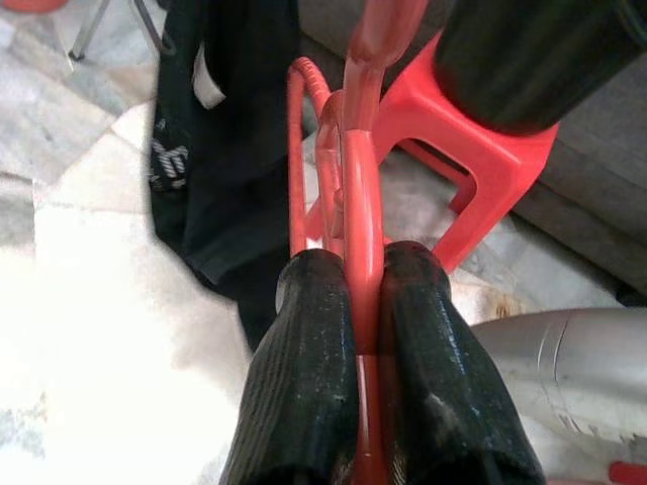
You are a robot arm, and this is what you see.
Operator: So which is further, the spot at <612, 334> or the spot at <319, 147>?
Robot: The spot at <612, 334>, I'd say.
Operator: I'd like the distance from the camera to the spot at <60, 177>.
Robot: I'd say 33in.
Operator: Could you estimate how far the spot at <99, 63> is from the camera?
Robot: It's 39in away.
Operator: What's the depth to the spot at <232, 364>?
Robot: It's 30in away.
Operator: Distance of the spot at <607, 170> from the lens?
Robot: The depth is 34in.
